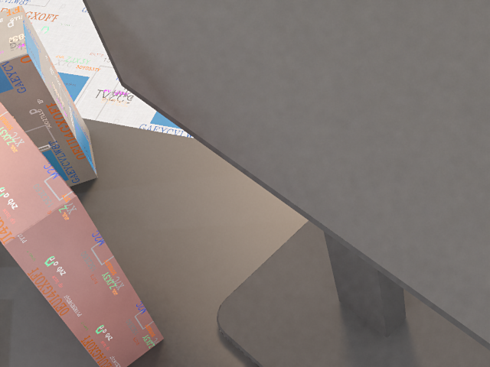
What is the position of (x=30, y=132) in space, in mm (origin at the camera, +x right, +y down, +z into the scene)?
(-212, -50, 818)

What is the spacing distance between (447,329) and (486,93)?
384 millimetres

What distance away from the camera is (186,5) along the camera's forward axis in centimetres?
52.7

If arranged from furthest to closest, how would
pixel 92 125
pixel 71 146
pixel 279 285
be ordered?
pixel 92 125 → pixel 71 146 → pixel 279 285

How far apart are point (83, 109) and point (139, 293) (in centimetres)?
134.1

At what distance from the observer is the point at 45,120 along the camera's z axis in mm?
811

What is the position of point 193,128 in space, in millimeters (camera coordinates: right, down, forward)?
(-43, -46, 681)

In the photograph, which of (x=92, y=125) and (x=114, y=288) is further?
(x=92, y=125)

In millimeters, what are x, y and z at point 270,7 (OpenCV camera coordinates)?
(14, -95, 446)

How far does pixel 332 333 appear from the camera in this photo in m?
0.716

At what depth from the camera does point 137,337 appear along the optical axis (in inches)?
28.72

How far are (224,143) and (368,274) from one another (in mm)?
150

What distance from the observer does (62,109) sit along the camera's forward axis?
82.0 centimetres

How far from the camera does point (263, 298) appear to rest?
75.0 cm

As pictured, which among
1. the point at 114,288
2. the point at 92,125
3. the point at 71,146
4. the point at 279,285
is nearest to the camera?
the point at 114,288

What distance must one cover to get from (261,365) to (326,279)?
0.099m

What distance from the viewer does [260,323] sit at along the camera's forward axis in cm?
73.6

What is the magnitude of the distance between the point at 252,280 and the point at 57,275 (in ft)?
0.680

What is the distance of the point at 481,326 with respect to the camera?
0.520 m

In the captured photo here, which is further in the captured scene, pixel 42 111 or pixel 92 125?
pixel 92 125

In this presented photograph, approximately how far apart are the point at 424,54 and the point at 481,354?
0.383 m

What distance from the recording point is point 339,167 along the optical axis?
51.9cm
